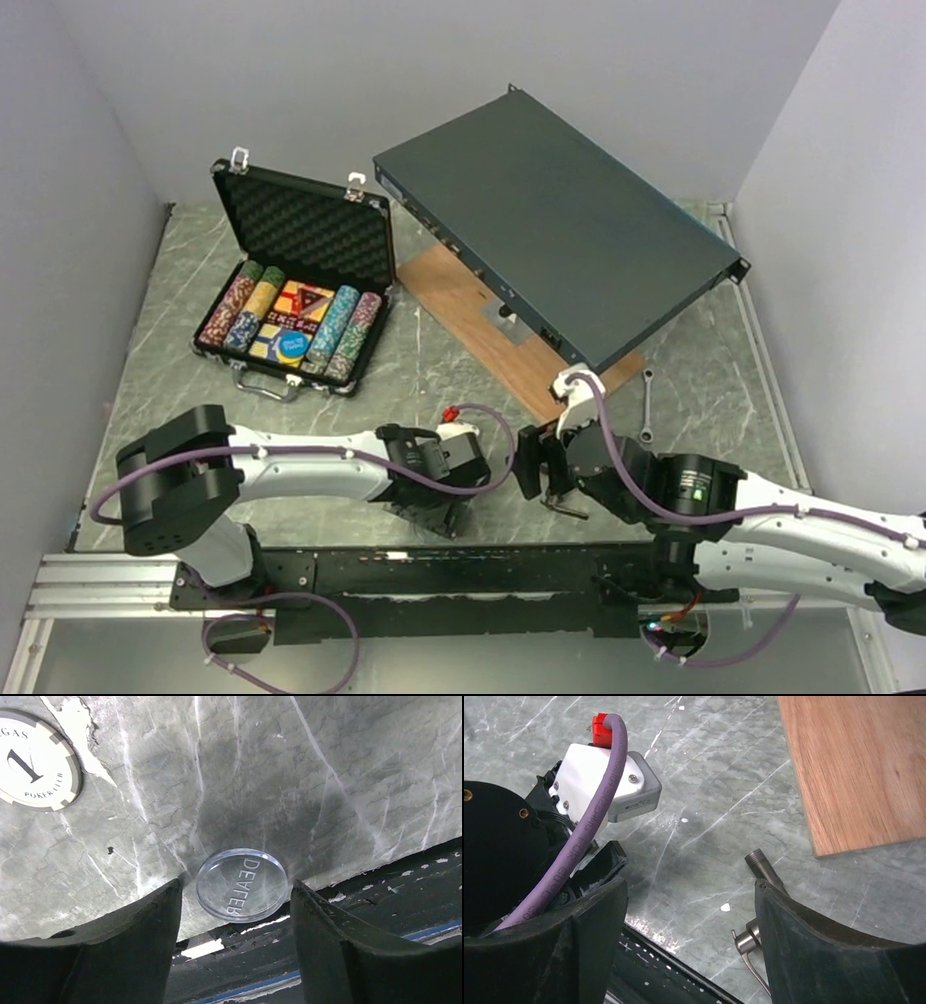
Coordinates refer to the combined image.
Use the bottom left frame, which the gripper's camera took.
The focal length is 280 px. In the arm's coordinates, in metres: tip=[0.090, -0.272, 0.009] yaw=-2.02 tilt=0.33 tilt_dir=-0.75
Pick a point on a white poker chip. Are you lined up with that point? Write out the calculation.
White poker chip: at (24, 759)
Spot straight below the gripper: (236, 881)
Gap right in the image: about -0.082 m
Gap up in the image: about 0.067 m
Image right, in the arm's axes = (cos(yaw), sin(yaw)) = (cos(-2.02), sin(-2.02)) = (-0.434, -0.901)
Image up, in the arm's axes = (-sin(yaw), cos(yaw)) = (0.901, -0.434)
Move = gap right * image right + gap up * image up = -0.082 * (-0.434, -0.901) + 0.067 * (0.901, -0.434) = (0.096, 0.045) m
Target = tip + move = (0.090, -0.272) + (0.096, 0.045) = (0.186, -0.227) m
Length of the move = sqrt(0.096^2 + 0.045^2) = 0.106 m
Lined up (within 0.02 m)? 0.106 >= 0.02, so no
